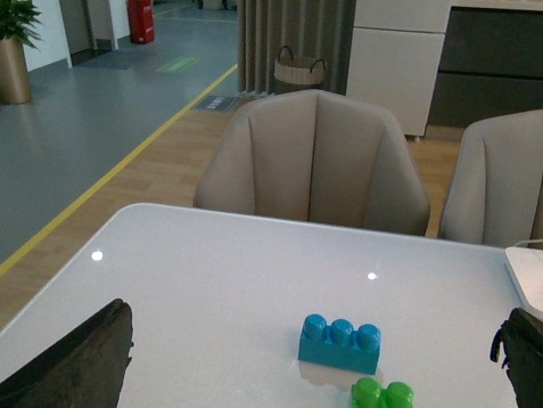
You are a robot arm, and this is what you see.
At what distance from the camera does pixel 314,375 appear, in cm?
53.2 cm
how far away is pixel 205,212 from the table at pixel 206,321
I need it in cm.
31.8 cm
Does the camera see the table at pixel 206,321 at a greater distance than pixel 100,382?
Yes
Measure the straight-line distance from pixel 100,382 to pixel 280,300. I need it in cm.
58.3 cm
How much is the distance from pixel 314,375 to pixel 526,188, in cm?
61.1 cm
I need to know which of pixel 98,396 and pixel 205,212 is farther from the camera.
Pixel 205,212
